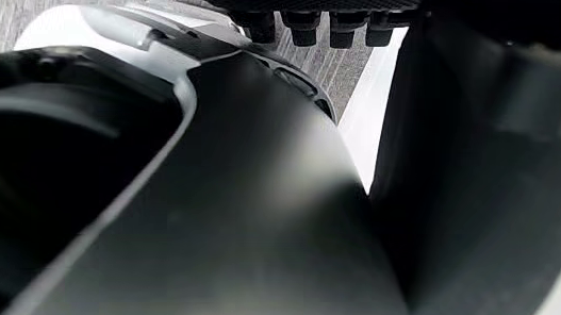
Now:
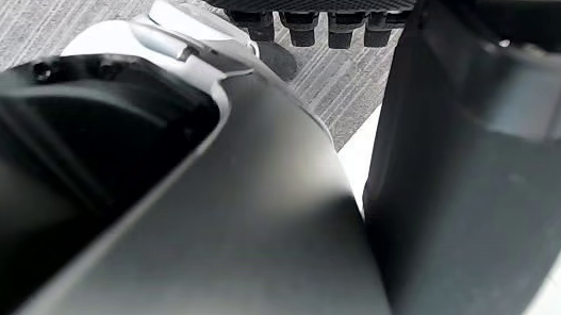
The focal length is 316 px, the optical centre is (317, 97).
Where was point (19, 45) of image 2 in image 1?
hidden
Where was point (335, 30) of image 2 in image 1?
on the gripper
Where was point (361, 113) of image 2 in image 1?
[359, 60]
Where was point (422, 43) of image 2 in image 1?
on the gripper
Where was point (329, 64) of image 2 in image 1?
hidden
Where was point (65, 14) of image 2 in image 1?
hidden
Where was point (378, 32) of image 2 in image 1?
on the gripper
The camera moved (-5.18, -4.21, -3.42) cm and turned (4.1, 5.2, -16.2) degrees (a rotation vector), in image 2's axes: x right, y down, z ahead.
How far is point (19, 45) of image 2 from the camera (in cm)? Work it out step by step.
Match in image 1: hidden, so can't triangulate
Depth by eye ≈ 55.0 cm
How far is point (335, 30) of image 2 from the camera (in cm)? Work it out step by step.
Match in image 1: it moves with the camera, so can't triangulate
Depth by eye ≈ 13.3 cm
